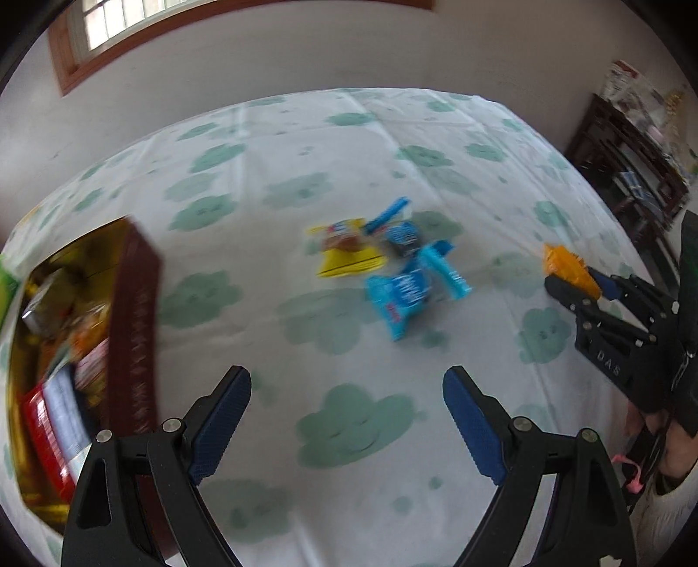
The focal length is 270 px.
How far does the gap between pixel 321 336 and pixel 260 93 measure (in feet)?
3.527

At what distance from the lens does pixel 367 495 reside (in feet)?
0.385

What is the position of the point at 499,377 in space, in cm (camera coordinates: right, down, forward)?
(10.0, 5.4, 15.1)

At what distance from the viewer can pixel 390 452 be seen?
0.130 m

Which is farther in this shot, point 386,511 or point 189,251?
point 189,251

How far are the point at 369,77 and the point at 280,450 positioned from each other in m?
1.223

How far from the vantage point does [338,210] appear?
213 mm

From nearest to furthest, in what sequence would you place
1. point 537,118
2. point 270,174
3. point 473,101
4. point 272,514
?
point 272,514 → point 270,174 → point 473,101 → point 537,118

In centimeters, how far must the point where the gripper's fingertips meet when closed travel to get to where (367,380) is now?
2.7

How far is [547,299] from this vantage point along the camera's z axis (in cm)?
18.1

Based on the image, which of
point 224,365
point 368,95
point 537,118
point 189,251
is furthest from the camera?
point 537,118

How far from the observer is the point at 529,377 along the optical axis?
5.91 inches

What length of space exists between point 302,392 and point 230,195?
18.7 centimetres

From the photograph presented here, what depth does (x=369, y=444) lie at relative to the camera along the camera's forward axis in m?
0.132

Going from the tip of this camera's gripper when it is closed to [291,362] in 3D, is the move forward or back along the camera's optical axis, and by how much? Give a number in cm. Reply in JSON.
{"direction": "forward", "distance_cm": 2.3}

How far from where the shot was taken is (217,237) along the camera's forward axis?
0.645ft

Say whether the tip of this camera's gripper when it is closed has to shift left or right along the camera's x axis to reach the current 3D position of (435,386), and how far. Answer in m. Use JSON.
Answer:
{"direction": "right", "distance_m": 0.053}

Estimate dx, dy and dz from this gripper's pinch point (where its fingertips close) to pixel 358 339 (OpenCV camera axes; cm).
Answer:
(0.7, -0.9, 3.1)

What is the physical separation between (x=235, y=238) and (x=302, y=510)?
0.195 meters

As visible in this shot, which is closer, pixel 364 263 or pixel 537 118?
pixel 364 263

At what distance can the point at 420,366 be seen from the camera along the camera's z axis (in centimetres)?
15.5

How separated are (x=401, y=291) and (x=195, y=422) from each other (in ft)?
0.409

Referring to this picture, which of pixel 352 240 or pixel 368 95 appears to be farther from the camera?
pixel 368 95

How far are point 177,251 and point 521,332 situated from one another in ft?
0.910

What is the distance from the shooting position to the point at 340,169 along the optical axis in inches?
9.49

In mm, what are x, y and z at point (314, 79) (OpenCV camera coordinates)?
(-128, -853, 797)

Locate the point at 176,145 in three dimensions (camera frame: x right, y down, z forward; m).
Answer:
(-0.245, -0.216, 0.281)
